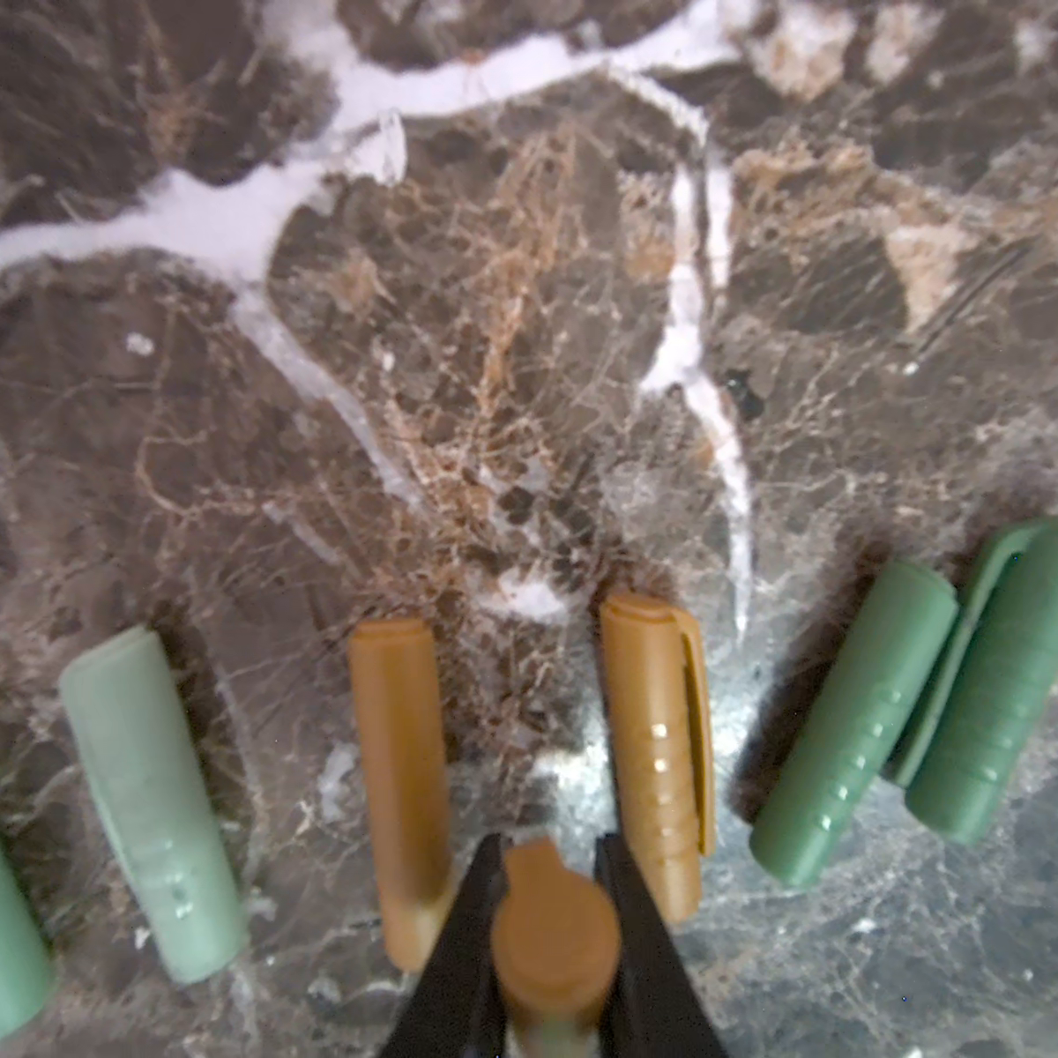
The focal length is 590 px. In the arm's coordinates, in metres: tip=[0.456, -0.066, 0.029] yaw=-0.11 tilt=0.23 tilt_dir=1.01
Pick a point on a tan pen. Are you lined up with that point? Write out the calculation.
Tan pen: at (651, 633)
Spot straight below the gripper: (543, 790)
Error right in the picture: about 0.016 m
Error up in the picture: about 0.035 m
Picture right, in the arm's axes = (cos(yaw), sin(yaw)) = (cos(-0.11), sin(-0.11)) = (0.994, -0.110)
Picture up, in the arm's axes = (-sin(yaw), cos(yaw)) = (0.110, 0.994)
Move = error right * picture right + error up * picture up = 0.016 * (0.994, -0.110) + 0.035 * (0.110, 0.994) = (0.020, 0.033) m
Goal = tip + move = (0.456, -0.066) + (0.020, 0.033) = (0.476, -0.033) m
Length of the move = sqrt(0.020^2 + 0.033^2) = 0.039 m
Lined up (within 0.02 m)? 0.039 >= 0.02, so no
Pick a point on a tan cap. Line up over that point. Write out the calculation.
Tan cap: at (404, 784)
Spot straight below the gripper: (543, 790)
Error right in the picture: about -0.022 m
Error up in the picture: about 0.016 m
Picture right, in the arm's axes = (cos(yaw), sin(yaw)) = (cos(-0.11), sin(-0.11)) = (0.994, -0.110)
Picture up, in the arm's axes = (-sin(yaw), cos(yaw)) = (0.110, 0.994)
Move = error right * picture right + error up * picture up = -0.022 * (0.994, -0.110) + 0.016 * (0.110, 0.994) = (-0.020, 0.018) m
Goal = tip + move = (0.456, -0.066) + (-0.020, 0.018) = (0.436, -0.048) m
Length of the move = sqrt((-0.020)^2 + 0.018^2) = 0.027 m
Lined up already (within 0.02 m)? 0.027 >= 0.02, so no
